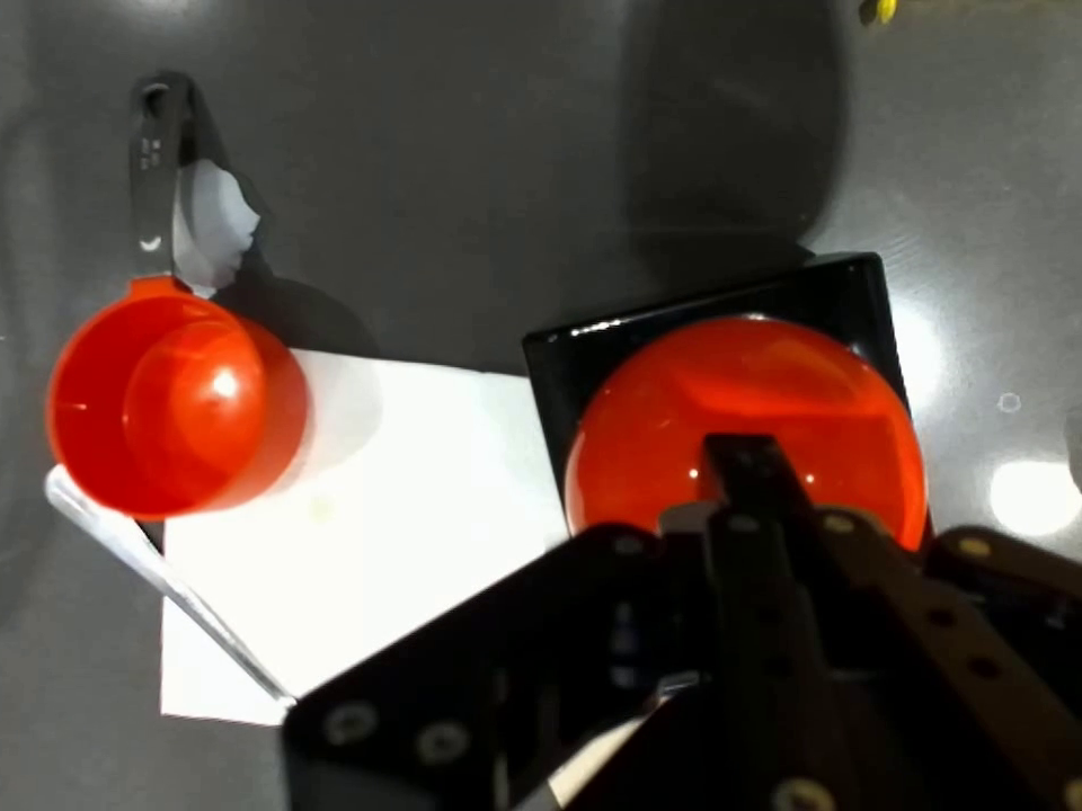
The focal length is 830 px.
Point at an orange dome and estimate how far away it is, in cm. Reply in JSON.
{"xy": [735, 375], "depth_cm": 19.3}
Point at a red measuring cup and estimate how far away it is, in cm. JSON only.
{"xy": [178, 386], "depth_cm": 30.1}
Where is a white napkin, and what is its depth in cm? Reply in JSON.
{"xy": [409, 510], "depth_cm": 30.5}
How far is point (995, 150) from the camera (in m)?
0.270
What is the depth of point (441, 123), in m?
0.282
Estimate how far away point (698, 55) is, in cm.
27.2
